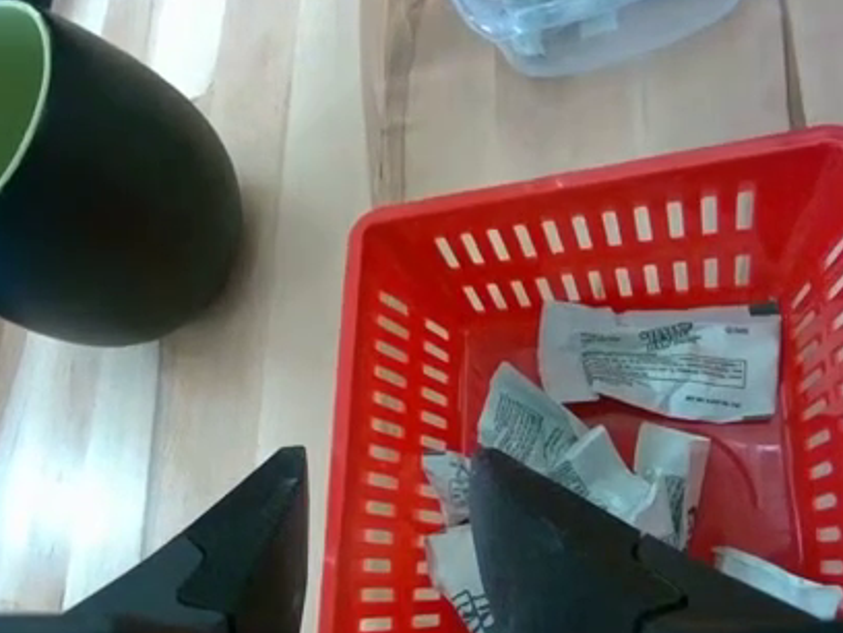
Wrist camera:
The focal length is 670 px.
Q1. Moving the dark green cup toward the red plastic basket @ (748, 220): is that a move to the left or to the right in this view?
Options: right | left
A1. right

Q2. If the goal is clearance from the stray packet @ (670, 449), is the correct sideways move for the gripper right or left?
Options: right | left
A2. left

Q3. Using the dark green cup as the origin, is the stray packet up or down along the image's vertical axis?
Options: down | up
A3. down

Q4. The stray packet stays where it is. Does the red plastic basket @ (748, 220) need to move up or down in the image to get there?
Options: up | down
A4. down

